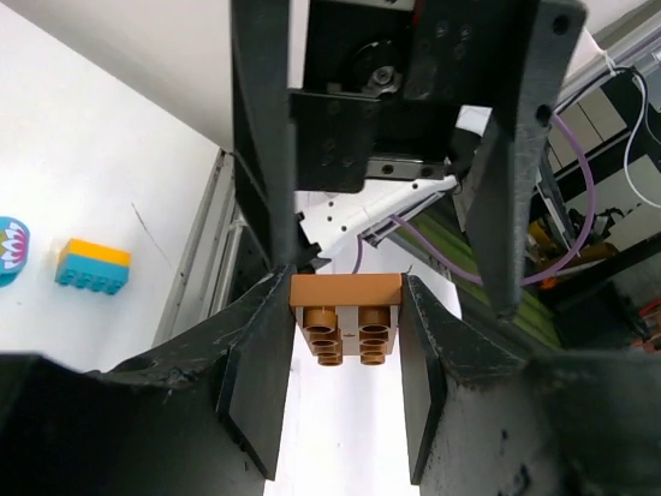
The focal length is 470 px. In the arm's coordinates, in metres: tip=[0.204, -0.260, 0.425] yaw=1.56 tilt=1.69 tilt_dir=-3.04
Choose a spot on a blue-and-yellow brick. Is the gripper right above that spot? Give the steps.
Blue-and-yellow brick: at (89, 266)
Going straight down, the gripper lands: below the image
Offset right in the image ≈ -0.048 m
Offset up in the image ≈ 0.243 m
Image right, in the arm's axes = (cos(yaw), sin(yaw)) = (cos(1.56), sin(1.56)) = (0.011, 1.000)
Image up, in the arm's axes = (-sin(yaw), cos(yaw)) = (-1.000, 0.011)
Move = offset right × image right + offset up × image up = -0.048 × (0.011, 1.000) + 0.243 × (-1.000, 0.011) = (-0.244, -0.045) m
Goal = tip + move = (0.204, -0.260) + (-0.244, -0.045) = (-0.040, -0.305) m
Length of the move = √((-0.244)² + (-0.045)²) = 0.248 m
Lined up (within 0.02 m)? 0.248 ≥ 0.02, so no
